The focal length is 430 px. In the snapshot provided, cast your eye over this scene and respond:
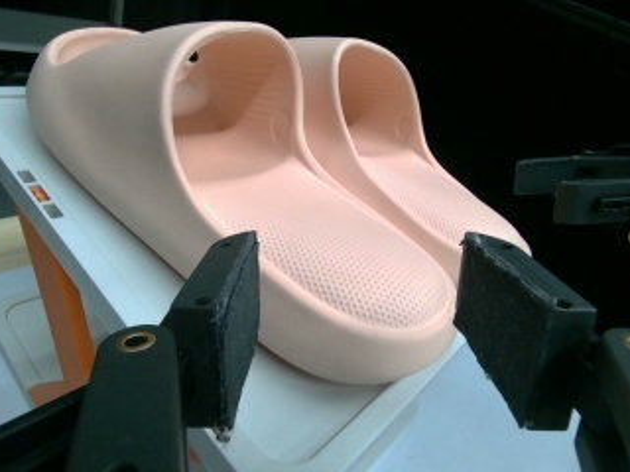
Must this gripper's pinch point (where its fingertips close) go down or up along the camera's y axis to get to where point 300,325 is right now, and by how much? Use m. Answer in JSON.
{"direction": "down", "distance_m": 0.022}

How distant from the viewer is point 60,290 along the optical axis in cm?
17.9

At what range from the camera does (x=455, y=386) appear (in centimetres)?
41.1

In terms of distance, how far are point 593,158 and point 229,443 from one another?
0.290 meters

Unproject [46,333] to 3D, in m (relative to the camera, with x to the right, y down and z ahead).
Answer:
(-0.192, 0.070, 0.307)

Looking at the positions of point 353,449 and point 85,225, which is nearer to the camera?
point 353,449

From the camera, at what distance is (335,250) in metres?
0.157

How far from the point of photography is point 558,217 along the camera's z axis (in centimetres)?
23.0

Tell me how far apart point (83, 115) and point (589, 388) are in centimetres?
19.7

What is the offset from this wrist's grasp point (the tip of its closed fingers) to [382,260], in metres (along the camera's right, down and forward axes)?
(0.013, 0.002, 0.045)

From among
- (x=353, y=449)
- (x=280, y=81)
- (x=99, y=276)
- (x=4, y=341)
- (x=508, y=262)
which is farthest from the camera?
(x=4, y=341)

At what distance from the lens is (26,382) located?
27.5cm

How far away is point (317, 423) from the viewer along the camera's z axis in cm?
13.8

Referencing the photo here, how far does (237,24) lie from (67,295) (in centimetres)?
13.3

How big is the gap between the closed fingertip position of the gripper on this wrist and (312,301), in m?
0.032

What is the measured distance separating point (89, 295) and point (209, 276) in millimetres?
106

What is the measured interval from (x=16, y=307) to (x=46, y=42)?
6.025ft

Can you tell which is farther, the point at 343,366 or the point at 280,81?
the point at 280,81

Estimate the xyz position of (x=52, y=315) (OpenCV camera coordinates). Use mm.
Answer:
(-119, 36, 195)

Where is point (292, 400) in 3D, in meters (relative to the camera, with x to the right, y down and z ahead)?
(-0.008, 0.055, 0.142)

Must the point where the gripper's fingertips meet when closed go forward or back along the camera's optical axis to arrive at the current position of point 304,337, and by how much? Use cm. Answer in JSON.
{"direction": "forward", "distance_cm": 2.7}

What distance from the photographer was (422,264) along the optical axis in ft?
0.550

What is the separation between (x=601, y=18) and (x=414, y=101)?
1.020 m

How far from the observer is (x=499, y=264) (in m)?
0.085

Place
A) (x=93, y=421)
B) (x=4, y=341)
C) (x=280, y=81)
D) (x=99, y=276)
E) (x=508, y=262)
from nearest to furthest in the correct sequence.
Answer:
(x=93, y=421) < (x=508, y=262) < (x=99, y=276) < (x=280, y=81) < (x=4, y=341)

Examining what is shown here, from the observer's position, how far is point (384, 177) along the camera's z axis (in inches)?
9.28

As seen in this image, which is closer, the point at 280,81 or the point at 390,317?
the point at 390,317
